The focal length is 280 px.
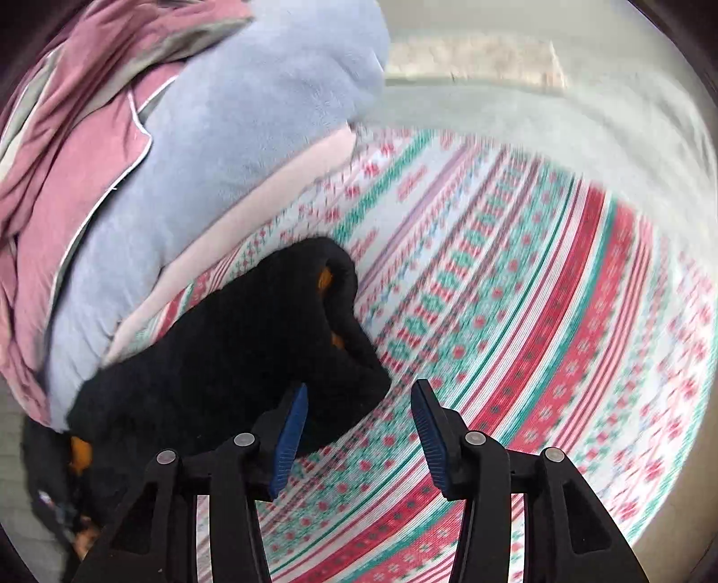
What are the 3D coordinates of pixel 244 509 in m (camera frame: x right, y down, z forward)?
(-0.024, 0.041, 0.043)

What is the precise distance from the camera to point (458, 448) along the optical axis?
0.07 metres

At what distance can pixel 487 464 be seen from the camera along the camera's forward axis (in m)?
0.06

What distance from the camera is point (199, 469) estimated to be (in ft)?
0.18

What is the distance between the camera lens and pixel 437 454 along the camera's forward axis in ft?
0.25

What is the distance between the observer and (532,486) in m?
0.06

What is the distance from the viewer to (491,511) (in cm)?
4.5

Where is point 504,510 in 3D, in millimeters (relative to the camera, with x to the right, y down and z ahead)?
(33, 45, 44)

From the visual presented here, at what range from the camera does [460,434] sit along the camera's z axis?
7.8cm

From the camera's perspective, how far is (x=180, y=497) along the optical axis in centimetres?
4.5

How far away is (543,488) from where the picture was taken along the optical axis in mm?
51
